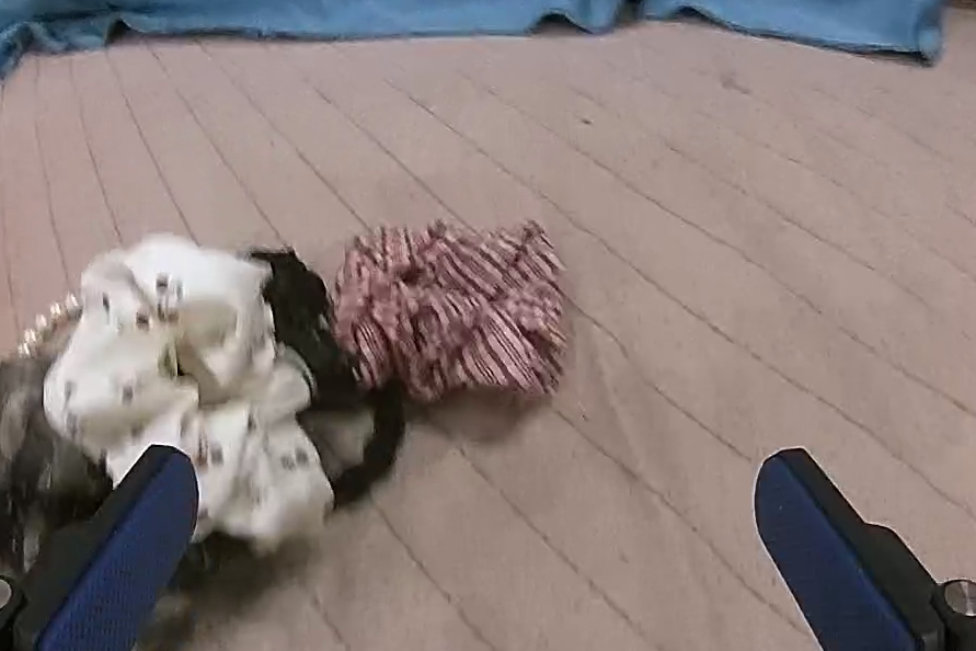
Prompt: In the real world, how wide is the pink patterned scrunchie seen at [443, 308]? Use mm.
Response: It measures about 77 millimetres.

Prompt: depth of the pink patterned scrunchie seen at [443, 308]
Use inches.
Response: It's roughly 8.3 inches from the lens.

